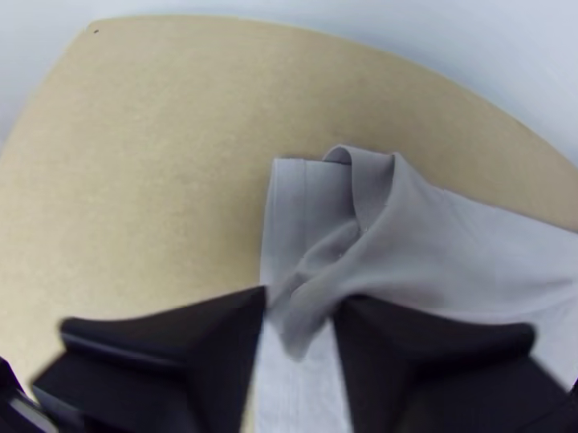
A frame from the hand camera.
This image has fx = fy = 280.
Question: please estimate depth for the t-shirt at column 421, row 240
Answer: 167 mm, roughly.

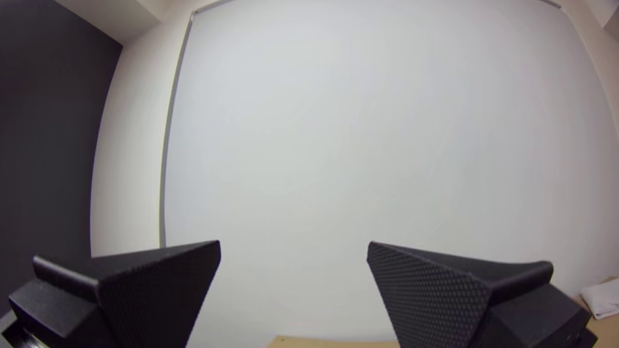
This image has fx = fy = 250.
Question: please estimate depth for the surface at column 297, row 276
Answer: 577 mm, roughly.

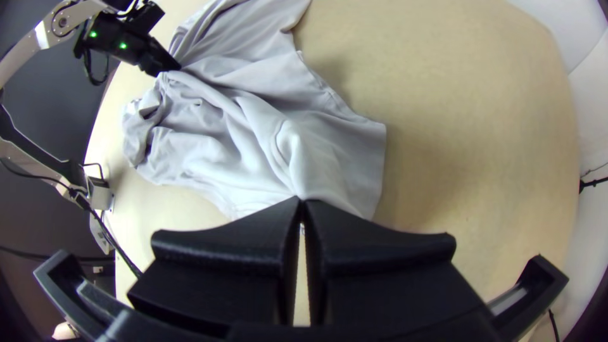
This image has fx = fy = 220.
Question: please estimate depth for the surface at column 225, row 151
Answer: 249 mm, roughly.

